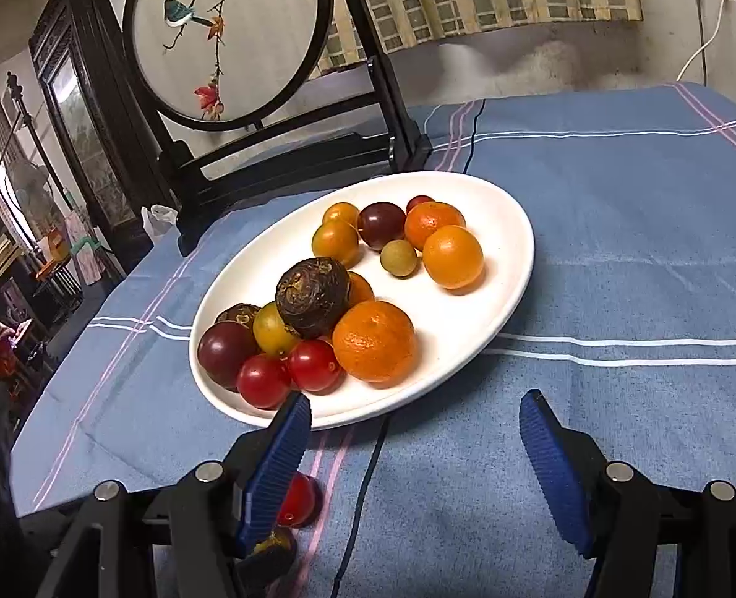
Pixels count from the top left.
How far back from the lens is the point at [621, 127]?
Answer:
34.1 cm.
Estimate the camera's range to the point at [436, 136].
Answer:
47.0 cm.
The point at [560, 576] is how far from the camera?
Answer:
10.7 cm.
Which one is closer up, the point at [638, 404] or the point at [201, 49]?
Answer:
The point at [638, 404].
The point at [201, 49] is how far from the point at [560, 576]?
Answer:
56.4 cm.
